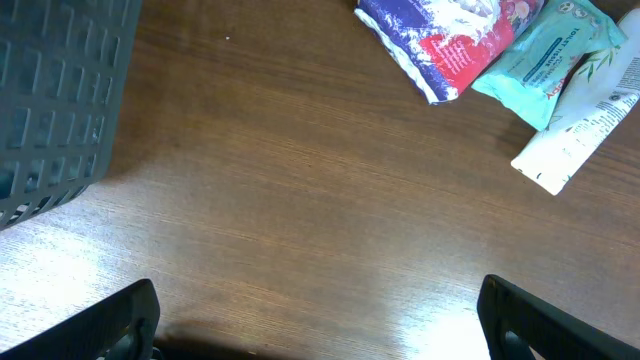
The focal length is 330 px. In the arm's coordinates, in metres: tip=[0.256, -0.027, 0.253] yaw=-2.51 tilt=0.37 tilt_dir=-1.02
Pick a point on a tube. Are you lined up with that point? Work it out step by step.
Tube: pixel (598, 99)
Spot straight below the gripper: (312, 191)
Gap right in the picture ≈ 0.281 m
Gap up in the picture ≈ 0.098 m
Picture right, in the arm's axes = (cos(yaw), sin(yaw)) = (cos(-2.51), sin(-2.51)) = (-0.807, -0.590)
Picture up, in the arm's axes = (-sin(yaw), cos(yaw)) = (0.590, -0.807)
Move = gap right × picture right + gap up × picture up = 0.281 × (-0.807, -0.590) + 0.098 × (0.590, -0.807) = (-0.169, -0.245) m
New position = tip + move = (0.256, -0.027) + (-0.169, -0.245) = (0.087, -0.272) m
Distance to move = √((-0.169)² + (-0.245)²) = 0.298 m
Lined up (within 0.02 m)? 0.298 ≥ 0.02, so no
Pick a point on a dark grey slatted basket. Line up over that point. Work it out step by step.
Dark grey slatted basket: pixel (65, 36)
Spot straight below the gripper: (312, 191)
Gap right in the picture ≈ -0.176 m
Gap up in the picture ≈ 0.123 m
Picture right, in the arm's axes = (cos(yaw), sin(yaw)) = (cos(-2.51), sin(-2.51)) = (-0.807, -0.590)
Picture up, in the arm's axes = (-sin(yaw), cos(yaw)) = (0.590, -0.807)
Move = gap right × picture right + gap up × picture up = -0.176 × (-0.807, -0.590) + 0.123 × (0.590, -0.807) = (0.215, 0.005) m
New position = tip + move = (0.256, -0.027) + (0.215, 0.005) = (0.471, -0.022) m
Distance to move = √(0.215² + 0.005²) = 0.215 m
Lined up already (within 0.02 m)? 0.215 ≥ 0.02, so no
